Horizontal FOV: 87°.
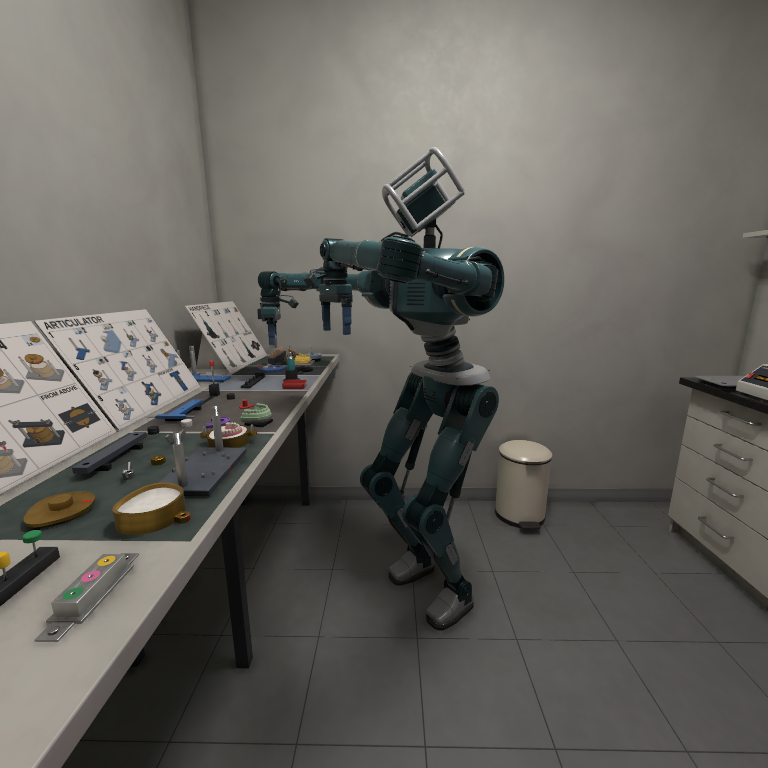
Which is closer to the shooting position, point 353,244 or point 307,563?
point 353,244

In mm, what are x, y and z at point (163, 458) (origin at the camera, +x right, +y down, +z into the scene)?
(-435, 147, 789)

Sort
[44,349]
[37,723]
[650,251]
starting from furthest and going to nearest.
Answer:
[650,251] → [44,349] → [37,723]

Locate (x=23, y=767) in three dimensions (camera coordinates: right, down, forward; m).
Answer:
(-0.264, 0.281, 0.293)

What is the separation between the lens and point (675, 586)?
62.30 inches

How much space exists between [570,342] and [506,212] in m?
0.707

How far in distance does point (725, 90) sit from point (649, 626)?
7.249 ft

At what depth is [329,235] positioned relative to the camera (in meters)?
1.898

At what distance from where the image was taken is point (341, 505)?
7.105 feet

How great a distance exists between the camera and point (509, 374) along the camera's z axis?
204.5cm

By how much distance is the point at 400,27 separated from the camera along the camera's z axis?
169.1 cm

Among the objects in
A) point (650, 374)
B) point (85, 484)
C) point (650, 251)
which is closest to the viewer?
point (85, 484)

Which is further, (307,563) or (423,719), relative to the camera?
(307,563)

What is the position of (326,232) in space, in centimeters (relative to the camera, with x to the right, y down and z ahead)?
(-27.3, -71.8, 189.4)

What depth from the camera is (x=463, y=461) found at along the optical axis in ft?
4.067

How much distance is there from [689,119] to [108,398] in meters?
2.469

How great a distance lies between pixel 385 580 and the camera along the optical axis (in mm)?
1617

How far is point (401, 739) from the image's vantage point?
3.451 feet

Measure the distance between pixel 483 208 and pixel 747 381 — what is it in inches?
49.44

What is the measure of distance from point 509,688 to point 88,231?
180.4 cm

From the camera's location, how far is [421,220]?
1.177m

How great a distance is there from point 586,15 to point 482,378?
65.37 inches

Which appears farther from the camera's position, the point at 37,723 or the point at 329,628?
the point at 329,628
